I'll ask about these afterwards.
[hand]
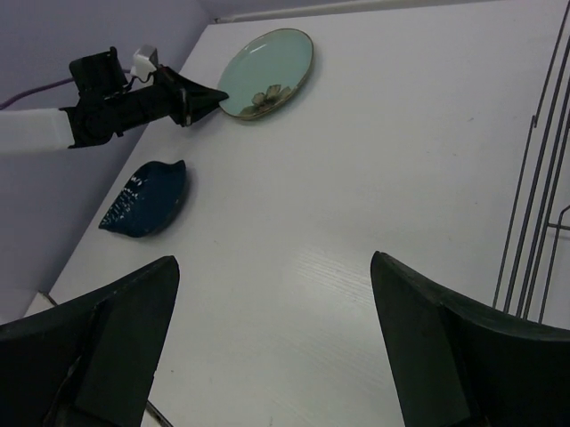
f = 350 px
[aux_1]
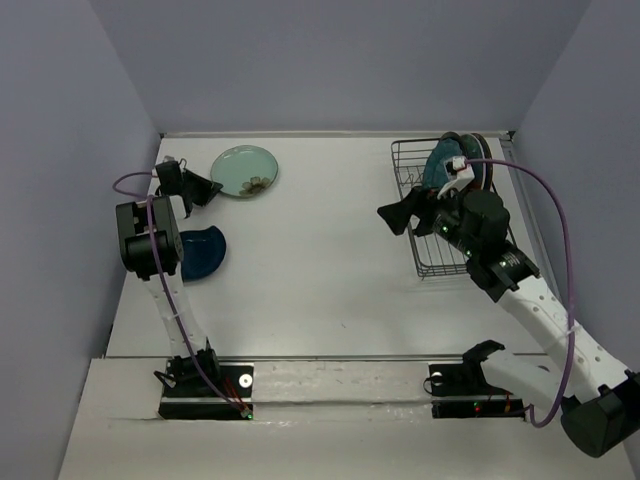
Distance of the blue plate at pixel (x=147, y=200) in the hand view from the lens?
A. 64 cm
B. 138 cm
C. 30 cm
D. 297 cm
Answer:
A
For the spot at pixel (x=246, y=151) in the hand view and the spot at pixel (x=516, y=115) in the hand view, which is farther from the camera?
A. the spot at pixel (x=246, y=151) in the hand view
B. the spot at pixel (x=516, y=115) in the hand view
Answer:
A
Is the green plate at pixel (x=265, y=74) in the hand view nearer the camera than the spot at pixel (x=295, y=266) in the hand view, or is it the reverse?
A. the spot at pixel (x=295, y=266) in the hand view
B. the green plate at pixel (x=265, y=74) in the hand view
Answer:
A
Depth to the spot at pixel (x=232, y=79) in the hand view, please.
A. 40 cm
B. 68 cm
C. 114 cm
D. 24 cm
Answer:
B
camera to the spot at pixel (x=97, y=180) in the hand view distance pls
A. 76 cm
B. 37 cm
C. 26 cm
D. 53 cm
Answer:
A
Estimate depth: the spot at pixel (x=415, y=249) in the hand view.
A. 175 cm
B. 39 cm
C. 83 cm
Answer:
B
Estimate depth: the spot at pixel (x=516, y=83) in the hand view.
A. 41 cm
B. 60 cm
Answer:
A
